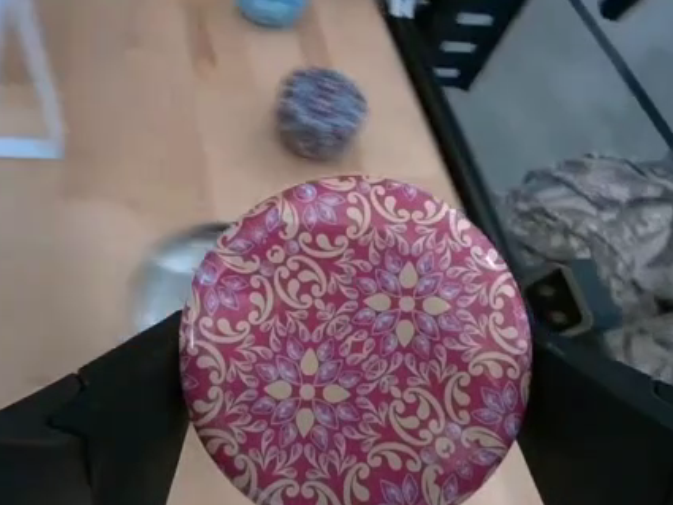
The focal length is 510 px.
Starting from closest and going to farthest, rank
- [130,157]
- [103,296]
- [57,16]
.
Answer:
[103,296] < [130,157] < [57,16]

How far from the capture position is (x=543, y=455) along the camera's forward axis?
90 mm

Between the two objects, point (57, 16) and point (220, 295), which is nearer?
point (220, 295)

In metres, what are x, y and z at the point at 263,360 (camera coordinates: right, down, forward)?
(-0.012, 0.018, 0.085)

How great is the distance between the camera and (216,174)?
0.352m

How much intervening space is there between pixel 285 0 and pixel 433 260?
0.397 meters

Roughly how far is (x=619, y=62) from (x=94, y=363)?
8.529ft

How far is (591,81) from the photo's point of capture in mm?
2100

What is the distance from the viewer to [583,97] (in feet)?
6.643

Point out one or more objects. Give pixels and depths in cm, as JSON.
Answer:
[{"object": "pink candle", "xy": [353, 349], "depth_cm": 8.6}]

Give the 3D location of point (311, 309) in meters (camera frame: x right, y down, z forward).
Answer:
(-0.004, 0.010, 0.087)

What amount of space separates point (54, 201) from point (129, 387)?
0.284 metres

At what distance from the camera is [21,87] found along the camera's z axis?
0.338 m

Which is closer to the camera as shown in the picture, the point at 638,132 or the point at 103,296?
the point at 103,296

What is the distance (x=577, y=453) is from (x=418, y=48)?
464 mm

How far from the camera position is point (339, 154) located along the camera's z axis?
38.7 cm

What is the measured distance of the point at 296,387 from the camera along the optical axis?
0.277 ft

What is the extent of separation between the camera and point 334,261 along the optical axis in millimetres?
88
